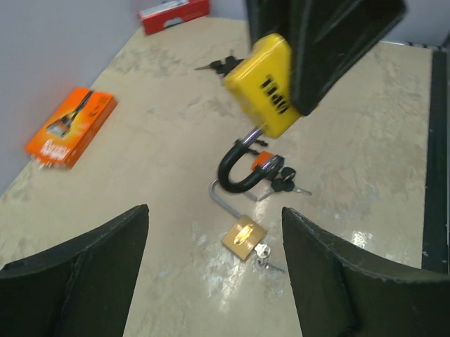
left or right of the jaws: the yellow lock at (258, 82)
Right.
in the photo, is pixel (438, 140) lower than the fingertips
No.
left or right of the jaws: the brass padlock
Right.
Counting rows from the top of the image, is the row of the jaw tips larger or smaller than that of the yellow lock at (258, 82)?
Larger.
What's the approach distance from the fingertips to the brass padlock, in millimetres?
Roughly 116 mm.
